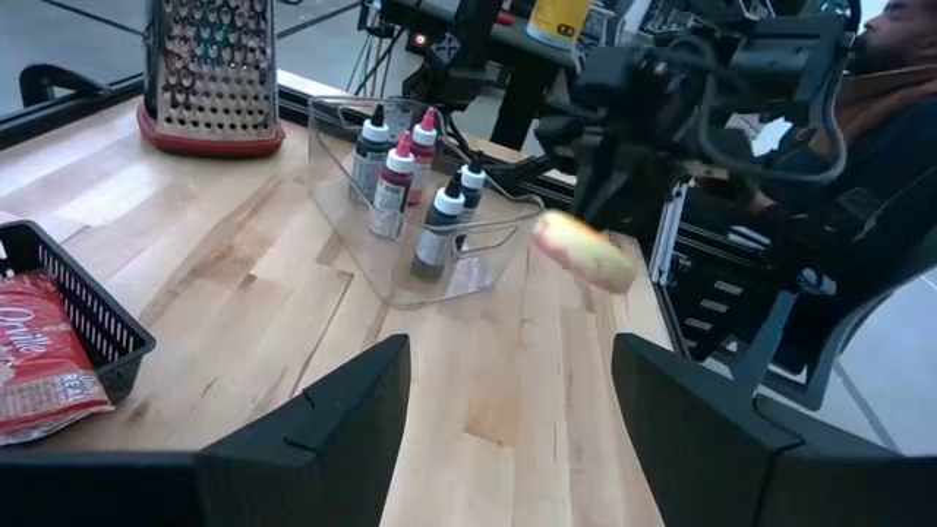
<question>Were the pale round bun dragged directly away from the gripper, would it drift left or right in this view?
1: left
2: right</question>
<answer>2</answer>
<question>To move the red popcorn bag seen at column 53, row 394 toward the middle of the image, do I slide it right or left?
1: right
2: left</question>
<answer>1</answer>
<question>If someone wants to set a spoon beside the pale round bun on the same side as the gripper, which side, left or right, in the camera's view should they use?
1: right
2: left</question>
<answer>2</answer>
